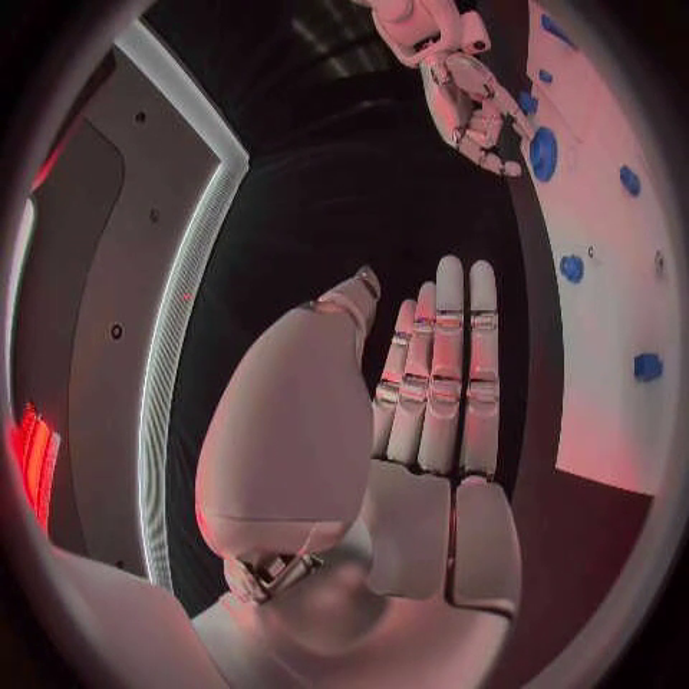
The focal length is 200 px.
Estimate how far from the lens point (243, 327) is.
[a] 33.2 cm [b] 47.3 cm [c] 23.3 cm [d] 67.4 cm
[d] 67.4 cm
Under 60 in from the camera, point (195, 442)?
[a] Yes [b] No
[a] Yes
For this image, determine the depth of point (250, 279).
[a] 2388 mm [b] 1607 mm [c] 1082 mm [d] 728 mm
[d] 728 mm
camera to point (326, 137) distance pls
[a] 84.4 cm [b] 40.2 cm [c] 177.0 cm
[a] 84.4 cm
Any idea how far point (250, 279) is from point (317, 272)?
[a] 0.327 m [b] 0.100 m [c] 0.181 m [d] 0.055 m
[a] 0.327 m
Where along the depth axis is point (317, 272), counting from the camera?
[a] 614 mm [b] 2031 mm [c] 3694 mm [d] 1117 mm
[a] 614 mm
